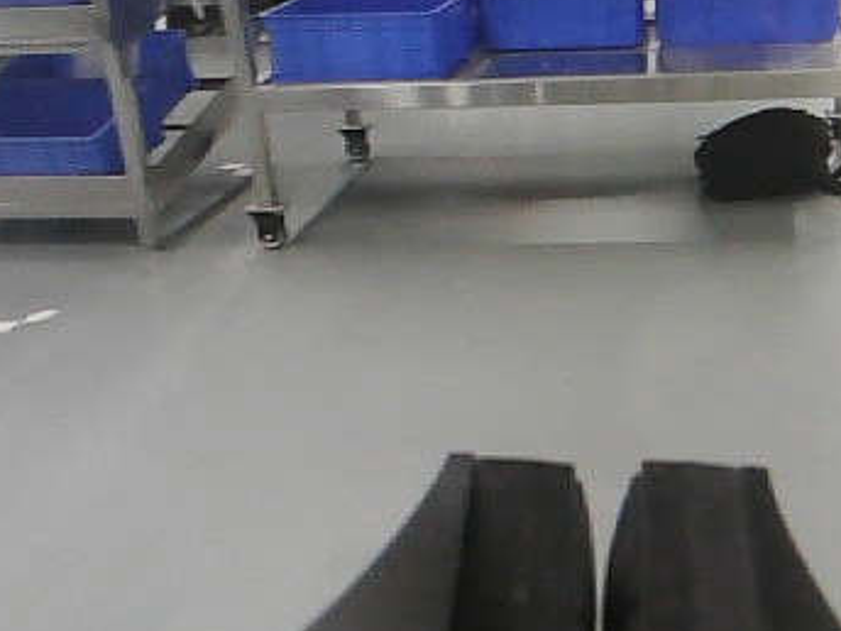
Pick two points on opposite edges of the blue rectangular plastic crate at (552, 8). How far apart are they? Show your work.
Actual size ≈ 38.5 cm
Edges: (483, 11), (642, 6)
Size in pixels = √((642 − 483)² + (11 − 6)²) = 159 px
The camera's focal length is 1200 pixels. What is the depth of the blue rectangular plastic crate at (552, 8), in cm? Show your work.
Distance from the camera = focal length × actual size / size in pixels = 1200 × 38.5 / 159 = 290.6 cm
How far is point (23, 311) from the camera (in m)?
2.49
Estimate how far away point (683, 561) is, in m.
0.09
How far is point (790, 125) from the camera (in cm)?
293.7
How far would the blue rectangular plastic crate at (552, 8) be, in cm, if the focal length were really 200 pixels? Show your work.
Distance from the camera = focal length × actual size / size in pixels = 200 × 38.5 / 159 = 48.4 cm
